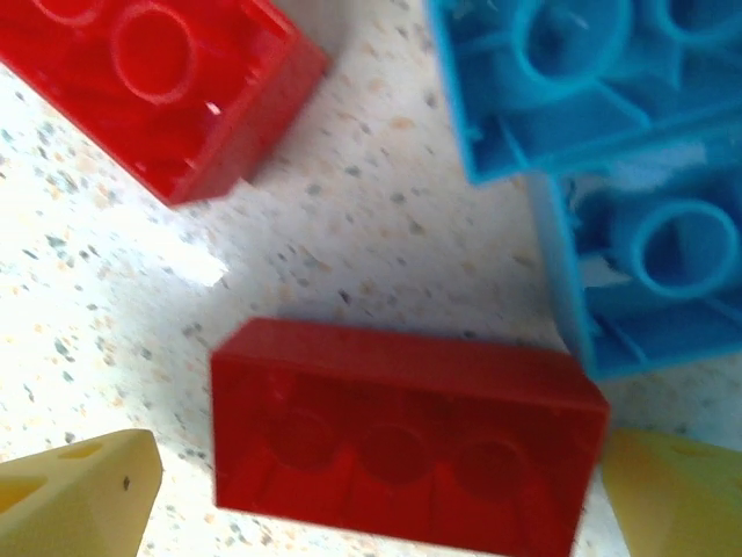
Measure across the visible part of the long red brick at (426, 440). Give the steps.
Actual span ≈ 6.4 cm
Endpoints: (213, 416), (597, 460)
Span in pixels = √((597 - 213)² + (460 - 416)²) = 387 px
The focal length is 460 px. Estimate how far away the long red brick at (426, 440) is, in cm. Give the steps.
Distance from the camera = focal length × actual span / span in pixels = 460 × 6.4 / 387 = 7.6 cm
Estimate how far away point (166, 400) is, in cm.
10.6
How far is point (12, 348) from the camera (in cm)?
10.8
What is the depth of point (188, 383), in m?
0.103
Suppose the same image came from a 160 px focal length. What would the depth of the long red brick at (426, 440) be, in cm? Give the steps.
Distance from the camera = focal length × actual span / span in pixels = 160 × 6.4 / 387 = 2.6 cm
